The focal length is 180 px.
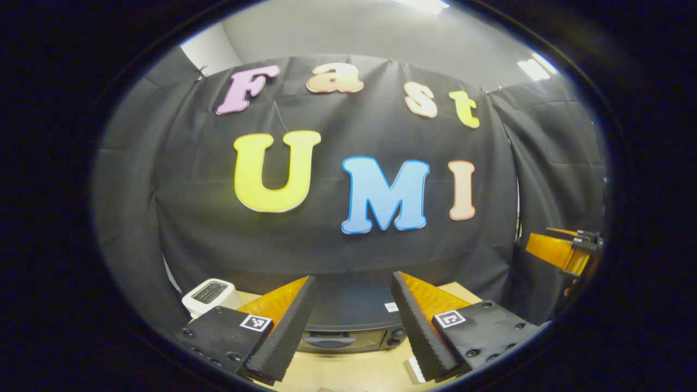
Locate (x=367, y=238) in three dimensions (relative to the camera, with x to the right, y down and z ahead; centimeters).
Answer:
(6.0, 13.9, 55.7)

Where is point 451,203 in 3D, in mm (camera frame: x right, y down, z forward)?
(383, 13, 578)

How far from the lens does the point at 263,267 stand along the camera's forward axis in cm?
53.4

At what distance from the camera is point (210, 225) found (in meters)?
0.483

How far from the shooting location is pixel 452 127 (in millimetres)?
540

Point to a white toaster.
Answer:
[209, 294]

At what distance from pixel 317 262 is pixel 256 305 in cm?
50.2

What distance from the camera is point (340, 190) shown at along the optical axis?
1.728ft

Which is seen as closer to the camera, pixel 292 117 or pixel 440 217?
pixel 292 117

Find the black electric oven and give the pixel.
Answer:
[348,321]

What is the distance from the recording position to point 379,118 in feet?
1.664

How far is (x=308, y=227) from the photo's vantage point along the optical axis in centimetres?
53.1

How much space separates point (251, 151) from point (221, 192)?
0.192 metres

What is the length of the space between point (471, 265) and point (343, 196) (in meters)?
0.680

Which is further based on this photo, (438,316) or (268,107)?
(268,107)

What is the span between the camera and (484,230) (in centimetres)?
57.3

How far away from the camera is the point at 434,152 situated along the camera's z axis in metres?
0.550

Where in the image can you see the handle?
[329,341]

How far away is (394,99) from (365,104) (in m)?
0.113

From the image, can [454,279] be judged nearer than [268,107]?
No
